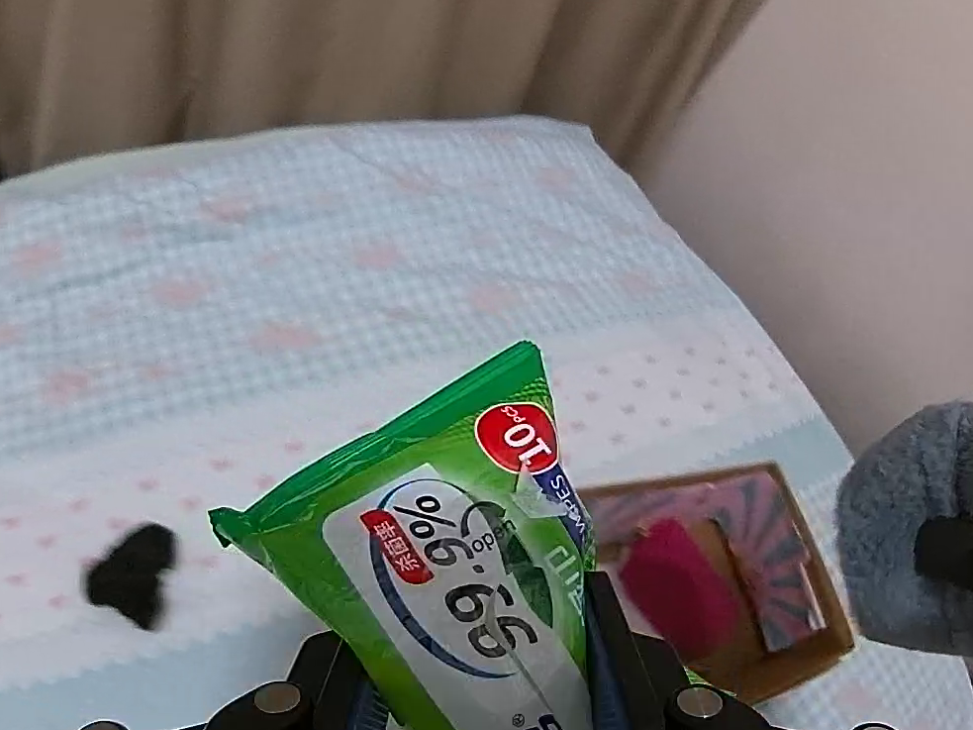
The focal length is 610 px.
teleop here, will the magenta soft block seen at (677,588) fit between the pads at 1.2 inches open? No.
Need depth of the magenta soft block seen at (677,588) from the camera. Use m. Roughly 0.44 metres.
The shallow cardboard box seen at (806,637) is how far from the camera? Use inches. Roughly 17 inches.
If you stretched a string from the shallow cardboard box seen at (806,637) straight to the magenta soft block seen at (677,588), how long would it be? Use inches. Roughly 5 inches.
